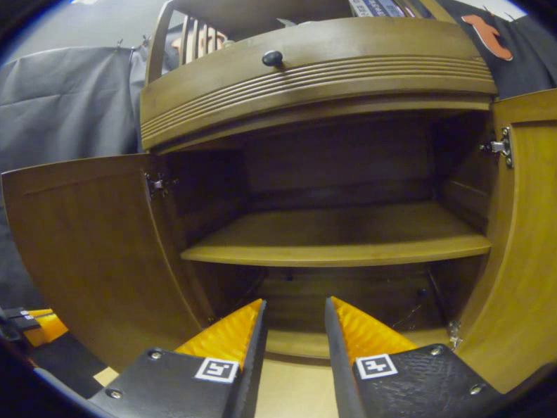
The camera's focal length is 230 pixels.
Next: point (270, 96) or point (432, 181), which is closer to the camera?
Point (270, 96).
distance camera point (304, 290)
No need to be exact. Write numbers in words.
Twenty-one inches.
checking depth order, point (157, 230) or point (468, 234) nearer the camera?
Point (468, 234).
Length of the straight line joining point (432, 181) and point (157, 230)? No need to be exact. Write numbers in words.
Twenty-one inches.
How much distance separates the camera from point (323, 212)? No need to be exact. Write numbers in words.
Seventeen inches.
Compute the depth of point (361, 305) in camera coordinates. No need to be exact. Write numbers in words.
Seventeen inches.
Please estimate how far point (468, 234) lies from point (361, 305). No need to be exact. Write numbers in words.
Twelve inches.
